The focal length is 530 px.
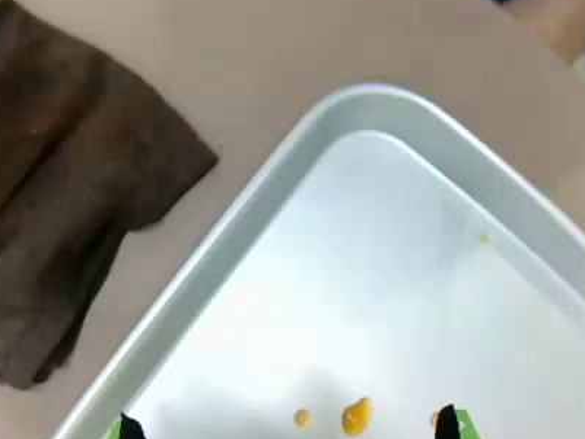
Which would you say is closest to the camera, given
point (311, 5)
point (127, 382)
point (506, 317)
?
point (127, 382)

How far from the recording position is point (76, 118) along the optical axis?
0.243 metres

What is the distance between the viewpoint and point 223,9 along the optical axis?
11.47 inches

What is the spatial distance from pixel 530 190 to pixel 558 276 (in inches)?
2.24

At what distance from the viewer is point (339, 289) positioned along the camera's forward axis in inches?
10.18

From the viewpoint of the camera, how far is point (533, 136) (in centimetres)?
30.7

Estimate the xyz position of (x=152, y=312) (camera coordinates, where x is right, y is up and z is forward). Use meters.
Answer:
(-0.058, -0.038, 0.213)

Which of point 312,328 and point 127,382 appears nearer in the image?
point 127,382

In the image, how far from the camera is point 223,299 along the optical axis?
0.806 ft

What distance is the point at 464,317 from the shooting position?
0.267 metres

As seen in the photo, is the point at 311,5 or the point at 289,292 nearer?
the point at 289,292

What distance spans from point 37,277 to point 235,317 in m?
0.093

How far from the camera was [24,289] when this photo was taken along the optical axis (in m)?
0.215

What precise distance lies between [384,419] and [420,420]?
0.065ft

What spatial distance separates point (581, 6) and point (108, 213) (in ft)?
1.306

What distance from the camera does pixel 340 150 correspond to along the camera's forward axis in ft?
0.902

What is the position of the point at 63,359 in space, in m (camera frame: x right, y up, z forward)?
(-0.107, -0.064, 0.228)

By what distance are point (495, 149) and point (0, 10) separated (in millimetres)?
298

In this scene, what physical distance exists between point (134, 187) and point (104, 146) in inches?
0.98

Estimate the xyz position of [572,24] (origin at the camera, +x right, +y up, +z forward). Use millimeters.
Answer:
(234, 168, 387)

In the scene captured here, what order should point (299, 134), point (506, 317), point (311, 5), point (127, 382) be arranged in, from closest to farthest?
point (127, 382) < point (299, 134) < point (506, 317) < point (311, 5)

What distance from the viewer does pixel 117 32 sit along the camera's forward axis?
276mm
